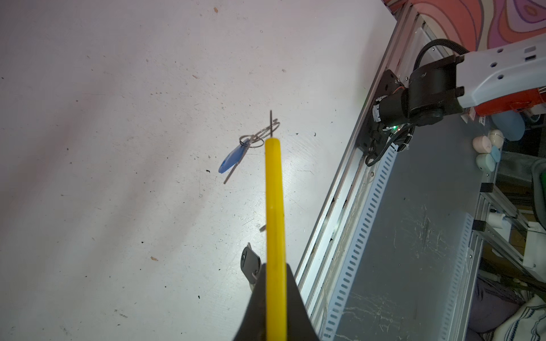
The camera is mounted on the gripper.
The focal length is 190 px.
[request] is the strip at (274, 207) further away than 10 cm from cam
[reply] No
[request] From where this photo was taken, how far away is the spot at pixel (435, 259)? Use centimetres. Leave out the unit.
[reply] 49.0
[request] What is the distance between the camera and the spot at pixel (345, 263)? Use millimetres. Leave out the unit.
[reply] 377
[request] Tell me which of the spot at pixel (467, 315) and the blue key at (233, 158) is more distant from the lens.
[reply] spot at pixel (467, 315)
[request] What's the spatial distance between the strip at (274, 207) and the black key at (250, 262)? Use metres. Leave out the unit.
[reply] 0.279
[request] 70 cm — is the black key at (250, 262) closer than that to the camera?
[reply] Yes
